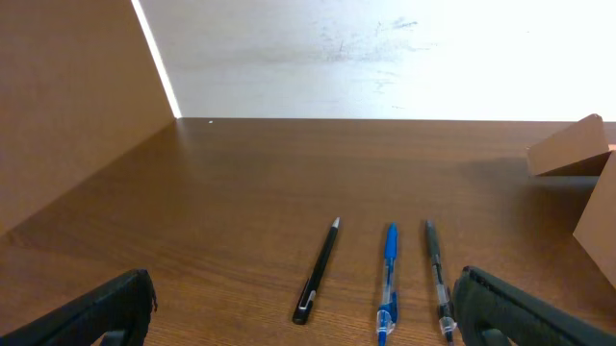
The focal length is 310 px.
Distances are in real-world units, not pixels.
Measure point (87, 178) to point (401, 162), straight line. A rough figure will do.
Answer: roughly 54 cm
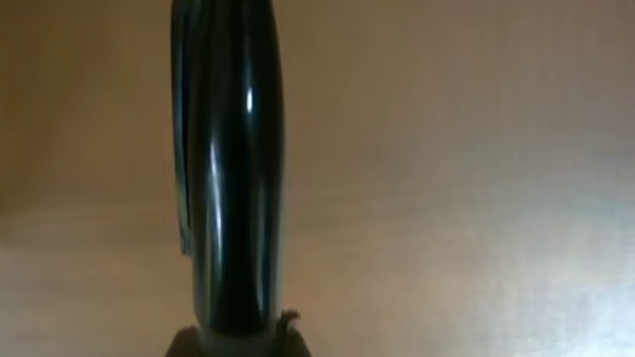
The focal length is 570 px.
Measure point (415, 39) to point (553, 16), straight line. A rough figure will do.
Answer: roughly 5 cm
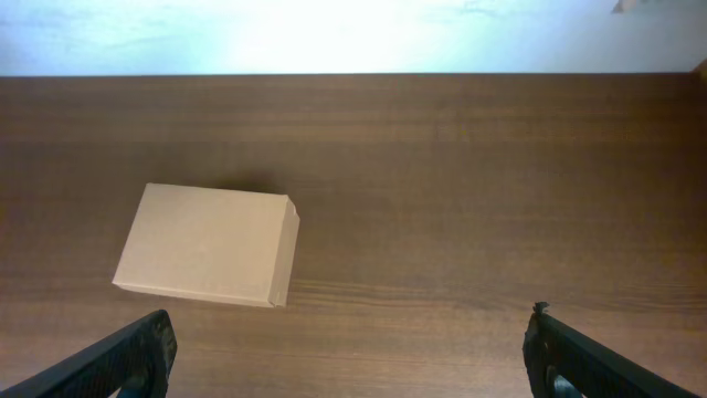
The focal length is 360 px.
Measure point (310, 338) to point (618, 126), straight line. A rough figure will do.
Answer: roughly 62 cm
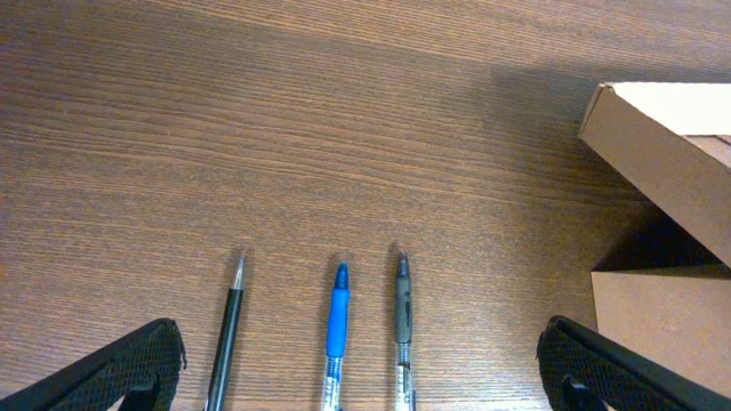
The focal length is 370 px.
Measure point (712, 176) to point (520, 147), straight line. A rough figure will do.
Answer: roughly 11 cm
